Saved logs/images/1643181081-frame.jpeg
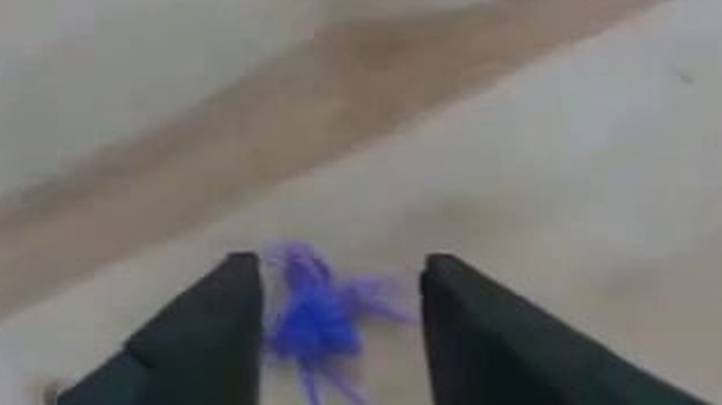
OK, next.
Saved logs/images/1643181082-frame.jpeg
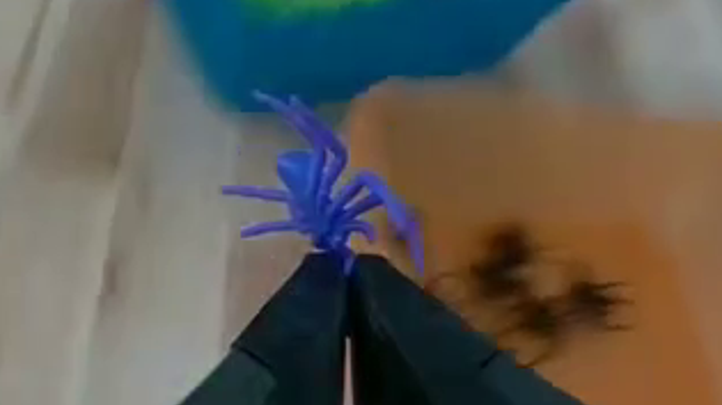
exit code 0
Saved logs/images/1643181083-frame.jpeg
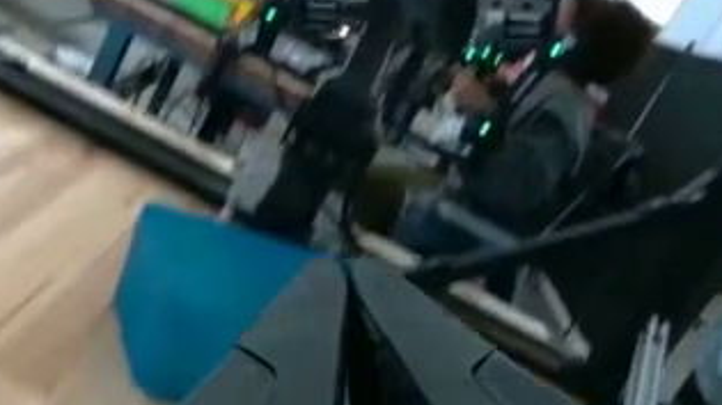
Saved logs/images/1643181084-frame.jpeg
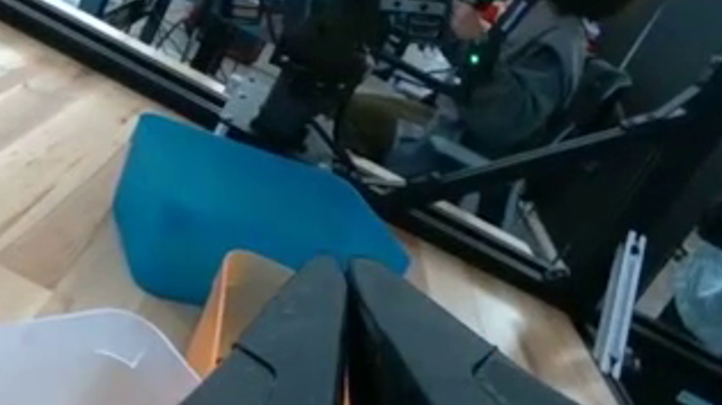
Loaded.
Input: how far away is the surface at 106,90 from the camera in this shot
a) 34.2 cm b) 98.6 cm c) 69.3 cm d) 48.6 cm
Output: c
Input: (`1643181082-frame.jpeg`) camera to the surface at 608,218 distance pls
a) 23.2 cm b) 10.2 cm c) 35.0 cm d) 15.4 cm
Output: c
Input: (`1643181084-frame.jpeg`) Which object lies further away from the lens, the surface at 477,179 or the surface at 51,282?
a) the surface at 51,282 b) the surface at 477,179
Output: b
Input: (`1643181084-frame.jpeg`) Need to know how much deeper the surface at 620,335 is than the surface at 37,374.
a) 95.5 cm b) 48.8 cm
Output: b
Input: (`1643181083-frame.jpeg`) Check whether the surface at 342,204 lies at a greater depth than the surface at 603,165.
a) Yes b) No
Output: b
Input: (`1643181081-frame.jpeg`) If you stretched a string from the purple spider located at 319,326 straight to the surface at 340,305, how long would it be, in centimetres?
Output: 0.5 cm
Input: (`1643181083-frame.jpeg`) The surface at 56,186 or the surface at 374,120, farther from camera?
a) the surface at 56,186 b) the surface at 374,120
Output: b
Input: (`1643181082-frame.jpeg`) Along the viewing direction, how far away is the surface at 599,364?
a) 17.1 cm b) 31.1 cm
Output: b
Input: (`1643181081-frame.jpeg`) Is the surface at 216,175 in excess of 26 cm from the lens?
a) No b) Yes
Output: a
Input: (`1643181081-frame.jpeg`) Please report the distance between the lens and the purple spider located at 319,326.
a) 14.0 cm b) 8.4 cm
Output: a
